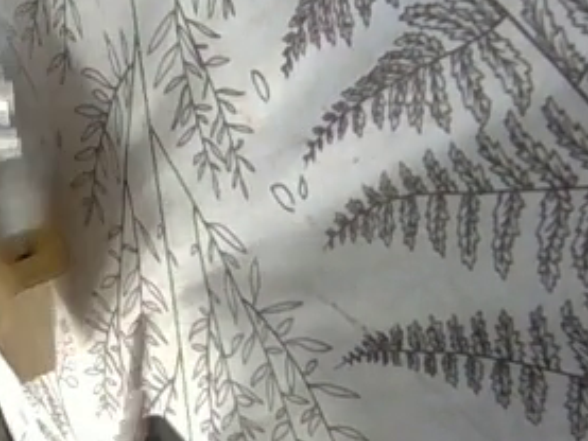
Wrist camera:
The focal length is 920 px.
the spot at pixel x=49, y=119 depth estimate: 18 centimeters.
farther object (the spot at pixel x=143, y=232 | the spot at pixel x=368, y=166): The spot at pixel x=143, y=232.
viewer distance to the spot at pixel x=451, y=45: 12 centimeters.
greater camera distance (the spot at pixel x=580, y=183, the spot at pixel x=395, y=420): The spot at pixel x=395, y=420.
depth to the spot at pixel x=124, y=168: 17 centimeters.
